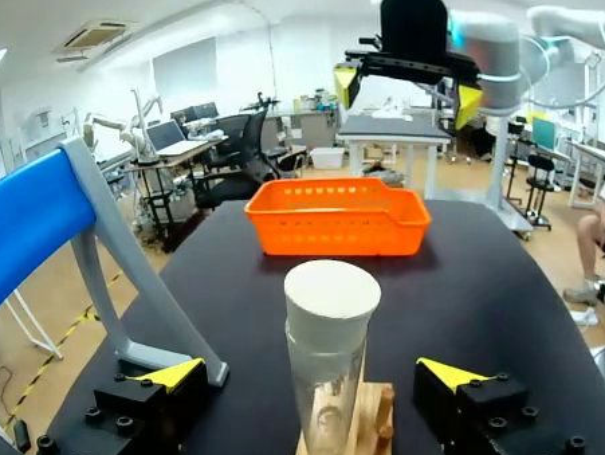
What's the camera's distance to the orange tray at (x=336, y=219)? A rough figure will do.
0.42 m

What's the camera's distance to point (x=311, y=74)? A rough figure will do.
4.53 m

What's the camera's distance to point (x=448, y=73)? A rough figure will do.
0.22 m

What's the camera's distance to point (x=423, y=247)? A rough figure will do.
0.47 m

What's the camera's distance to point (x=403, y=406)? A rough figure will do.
0.22 m

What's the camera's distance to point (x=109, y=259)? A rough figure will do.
2.15 m

